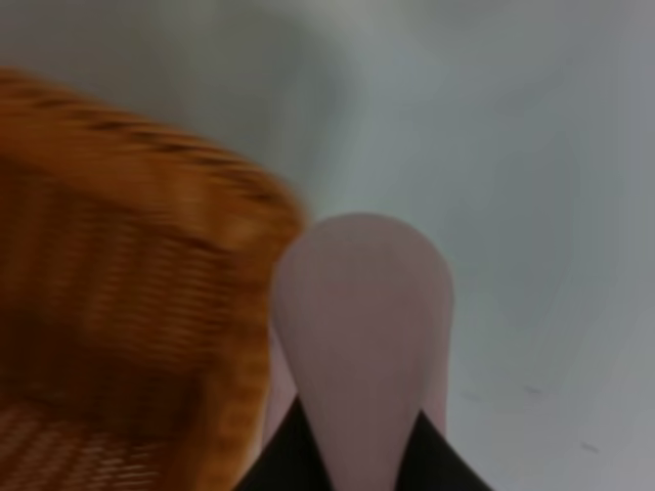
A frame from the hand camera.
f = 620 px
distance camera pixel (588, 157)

0.342 metres.

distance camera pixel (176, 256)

0.338 metres.

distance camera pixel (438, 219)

0.340 metres.

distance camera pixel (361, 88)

0.339 metres.

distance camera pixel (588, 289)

0.341 metres.

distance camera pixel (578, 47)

0.343 metres.

